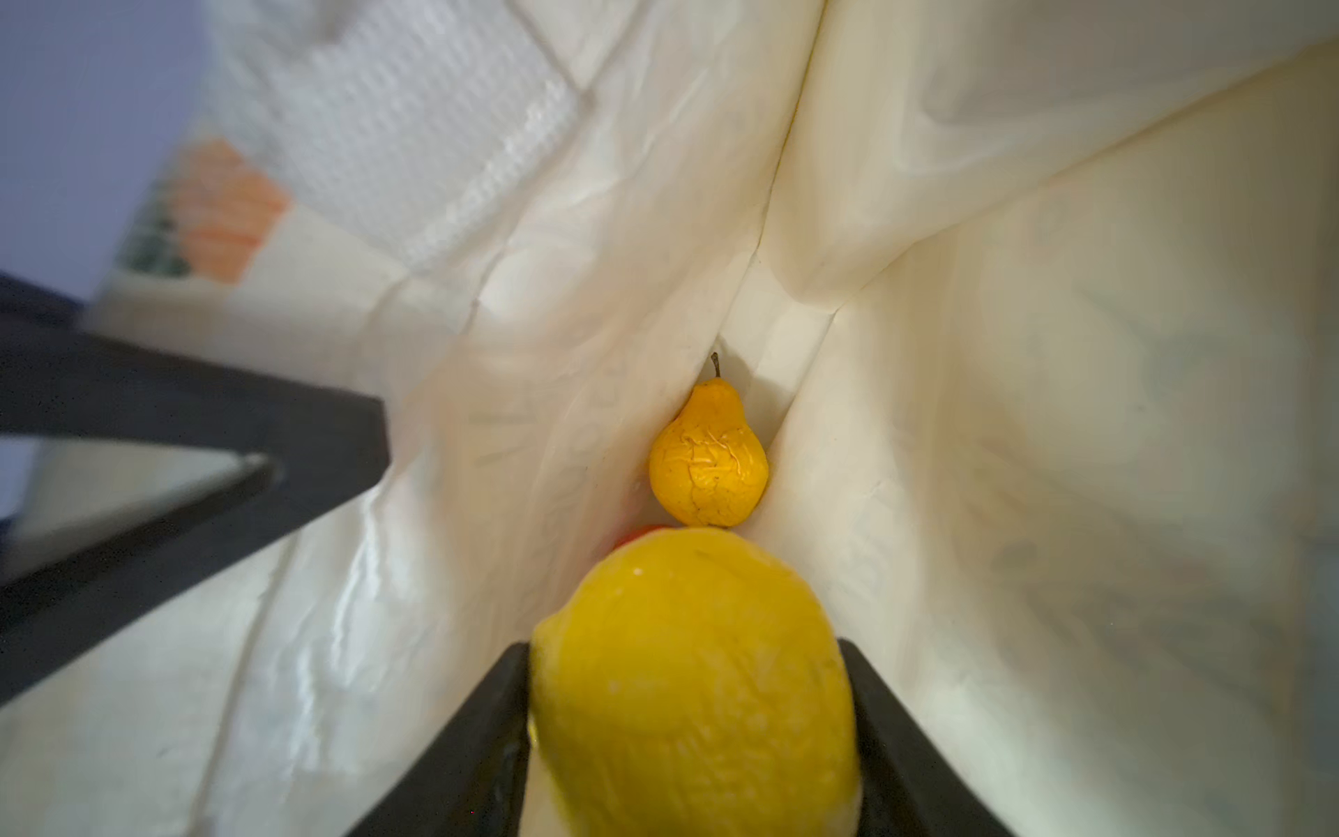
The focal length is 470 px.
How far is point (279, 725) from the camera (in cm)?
10.0
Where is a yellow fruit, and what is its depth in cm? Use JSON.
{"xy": [694, 713], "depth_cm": 6.3}
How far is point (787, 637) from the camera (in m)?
0.07
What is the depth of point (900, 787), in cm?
5.7
